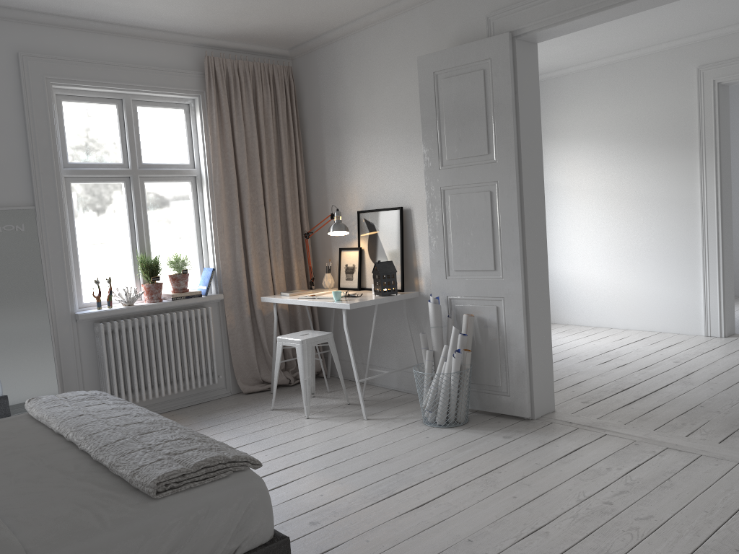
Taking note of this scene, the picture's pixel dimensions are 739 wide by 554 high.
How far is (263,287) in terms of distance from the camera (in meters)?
5.17

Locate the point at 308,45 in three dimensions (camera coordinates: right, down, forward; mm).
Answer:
(-494, -1856, 5187)

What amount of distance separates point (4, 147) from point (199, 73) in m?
1.51

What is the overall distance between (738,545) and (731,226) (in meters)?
4.39

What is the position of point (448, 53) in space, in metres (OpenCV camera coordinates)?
(0.50, -1.40, 4.04)

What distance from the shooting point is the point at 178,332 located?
4.76m

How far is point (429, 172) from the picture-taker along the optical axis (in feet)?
13.8

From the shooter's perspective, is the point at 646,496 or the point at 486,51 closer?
the point at 646,496

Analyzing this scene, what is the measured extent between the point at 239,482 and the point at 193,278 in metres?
3.29

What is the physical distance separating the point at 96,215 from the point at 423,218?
2.33 m

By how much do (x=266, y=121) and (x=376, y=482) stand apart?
3183 millimetres

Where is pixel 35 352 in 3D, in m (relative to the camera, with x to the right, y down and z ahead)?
(-2.15, 0.50, 4.11)

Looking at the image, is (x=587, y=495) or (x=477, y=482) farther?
(x=477, y=482)

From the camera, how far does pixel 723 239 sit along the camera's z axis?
589cm

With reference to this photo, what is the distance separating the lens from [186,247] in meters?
5.01

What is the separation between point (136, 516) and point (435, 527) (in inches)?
53.3

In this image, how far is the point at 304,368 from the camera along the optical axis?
4366 mm

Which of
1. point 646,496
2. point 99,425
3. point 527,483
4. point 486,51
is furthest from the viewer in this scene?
point 486,51

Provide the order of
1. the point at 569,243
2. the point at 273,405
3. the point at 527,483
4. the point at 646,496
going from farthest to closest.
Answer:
1. the point at 569,243
2. the point at 273,405
3. the point at 527,483
4. the point at 646,496

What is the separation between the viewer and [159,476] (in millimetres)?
1860

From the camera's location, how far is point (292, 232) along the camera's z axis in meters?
5.30

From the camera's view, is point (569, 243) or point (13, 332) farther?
point (569, 243)

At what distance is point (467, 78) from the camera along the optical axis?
13.0ft
